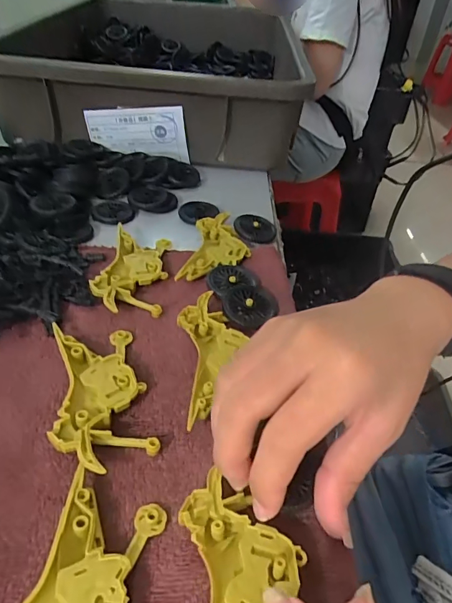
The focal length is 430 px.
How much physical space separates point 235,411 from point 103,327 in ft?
0.49

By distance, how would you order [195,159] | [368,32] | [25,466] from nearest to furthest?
[25,466] < [195,159] < [368,32]

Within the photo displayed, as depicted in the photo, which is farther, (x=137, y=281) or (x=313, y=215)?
(x=313, y=215)

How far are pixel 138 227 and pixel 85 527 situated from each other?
0.896 ft

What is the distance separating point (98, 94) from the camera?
0.45m

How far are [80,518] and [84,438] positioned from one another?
0.125ft

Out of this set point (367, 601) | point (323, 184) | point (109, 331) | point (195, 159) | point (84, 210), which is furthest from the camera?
point (323, 184)

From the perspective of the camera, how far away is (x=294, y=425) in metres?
0.17

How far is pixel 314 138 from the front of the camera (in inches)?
44.79

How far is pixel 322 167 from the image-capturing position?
1.24m

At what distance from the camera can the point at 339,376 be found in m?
0.17

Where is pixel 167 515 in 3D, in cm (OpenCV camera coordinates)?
(-2.7, 10.0, 20.0)

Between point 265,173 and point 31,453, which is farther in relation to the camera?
point 265,173

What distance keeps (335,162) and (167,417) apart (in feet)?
3.76

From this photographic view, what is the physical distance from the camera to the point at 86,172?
42.3 cm

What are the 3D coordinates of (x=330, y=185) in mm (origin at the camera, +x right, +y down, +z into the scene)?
(320, -354, 1311)

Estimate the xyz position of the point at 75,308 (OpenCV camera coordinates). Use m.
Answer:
(-0.106, 0.005, 0.303)

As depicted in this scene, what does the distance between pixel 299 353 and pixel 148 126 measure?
374 millimetres

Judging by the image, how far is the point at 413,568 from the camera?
0.31 metres

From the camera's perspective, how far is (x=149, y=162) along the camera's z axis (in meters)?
0.46

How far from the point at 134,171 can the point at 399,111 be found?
1473 mm

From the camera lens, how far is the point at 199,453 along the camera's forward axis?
22.5 centimetres

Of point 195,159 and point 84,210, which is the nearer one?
point 84,210
